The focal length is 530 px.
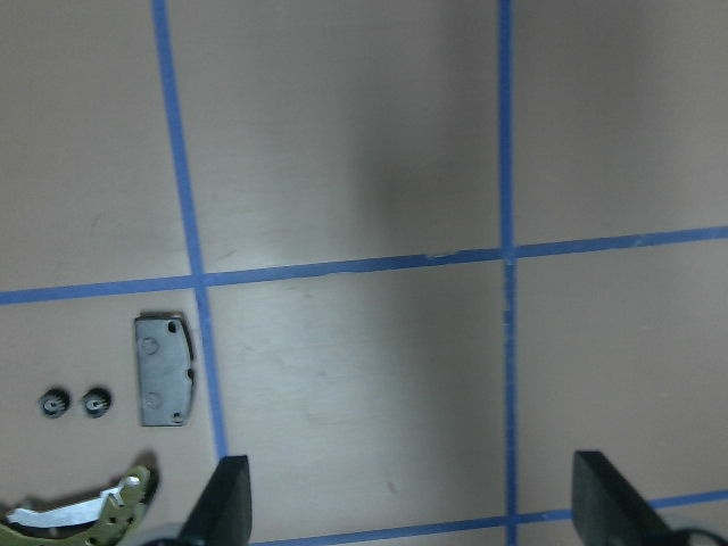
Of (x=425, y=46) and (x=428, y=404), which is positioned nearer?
(x=425, y=46)

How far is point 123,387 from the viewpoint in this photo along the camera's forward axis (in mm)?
418

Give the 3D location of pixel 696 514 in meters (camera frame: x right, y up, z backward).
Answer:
(0.295, -0.215, -0.470)

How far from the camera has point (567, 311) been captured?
424 millimetres

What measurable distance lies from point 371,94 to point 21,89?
0.809 feet

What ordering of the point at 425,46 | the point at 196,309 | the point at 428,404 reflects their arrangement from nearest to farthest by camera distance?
the point at 425,46, the point at 196,309, the point at 428,404

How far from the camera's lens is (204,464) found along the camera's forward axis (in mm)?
436

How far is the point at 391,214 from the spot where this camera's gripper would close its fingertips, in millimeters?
262

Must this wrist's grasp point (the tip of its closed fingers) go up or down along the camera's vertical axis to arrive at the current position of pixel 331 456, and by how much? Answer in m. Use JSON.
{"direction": "down", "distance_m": 0.094}

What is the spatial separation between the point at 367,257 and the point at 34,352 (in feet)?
0.88

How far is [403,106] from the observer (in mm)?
384

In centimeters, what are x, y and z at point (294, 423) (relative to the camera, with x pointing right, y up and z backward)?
(-6.0, -12.2, -43.2)

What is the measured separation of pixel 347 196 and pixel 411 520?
0.28 metres

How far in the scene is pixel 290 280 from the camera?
0.41 metres

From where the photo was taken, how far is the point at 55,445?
1.397ft

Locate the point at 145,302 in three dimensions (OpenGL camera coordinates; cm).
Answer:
(-17.0, -2.1, -40.5)

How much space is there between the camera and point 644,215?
41.0 cm

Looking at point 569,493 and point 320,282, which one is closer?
point 320,282

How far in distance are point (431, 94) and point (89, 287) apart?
29.4cm

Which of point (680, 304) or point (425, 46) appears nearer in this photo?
point (425, 46)

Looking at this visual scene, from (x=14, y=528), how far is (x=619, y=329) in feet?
1.70

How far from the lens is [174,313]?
408 millimetres

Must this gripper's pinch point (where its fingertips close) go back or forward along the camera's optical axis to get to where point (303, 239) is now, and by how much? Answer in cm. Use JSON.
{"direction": "forward", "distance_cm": 24.1}

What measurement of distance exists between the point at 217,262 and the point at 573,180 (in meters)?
0.28

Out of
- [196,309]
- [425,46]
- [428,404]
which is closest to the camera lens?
[425,46]

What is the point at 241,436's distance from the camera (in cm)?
43.2

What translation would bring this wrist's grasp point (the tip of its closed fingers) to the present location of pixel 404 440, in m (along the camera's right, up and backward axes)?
(0.019, -0.081, -0.280)
